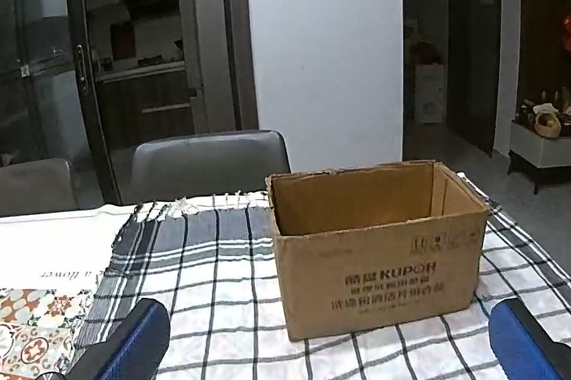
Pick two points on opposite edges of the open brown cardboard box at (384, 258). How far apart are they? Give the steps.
Actual span ~ 20.4 cm
Edges: (372, 165), (394, 325)
Span in pixels = sqrt((394 - 372)**2 + (325 - 165)**2) = 162 px
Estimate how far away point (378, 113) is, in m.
1.550
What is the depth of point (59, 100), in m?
1.412
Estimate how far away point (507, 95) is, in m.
2.521
